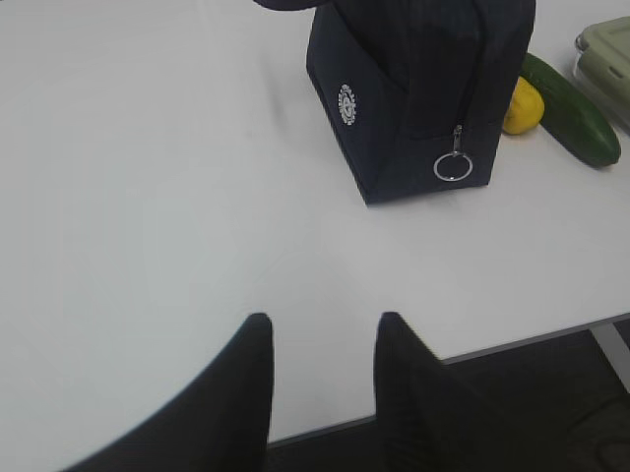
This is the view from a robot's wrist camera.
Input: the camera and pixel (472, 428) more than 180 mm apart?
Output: No
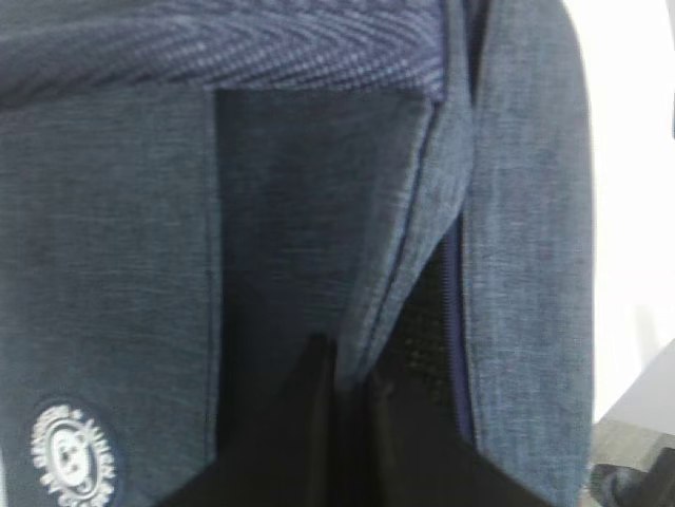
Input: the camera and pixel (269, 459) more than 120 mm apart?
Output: No
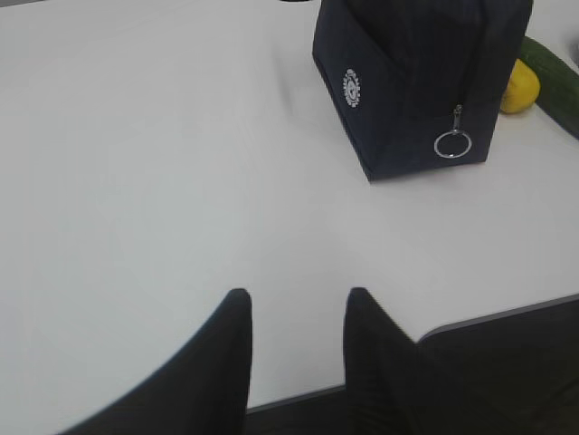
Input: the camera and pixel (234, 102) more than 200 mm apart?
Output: Yes
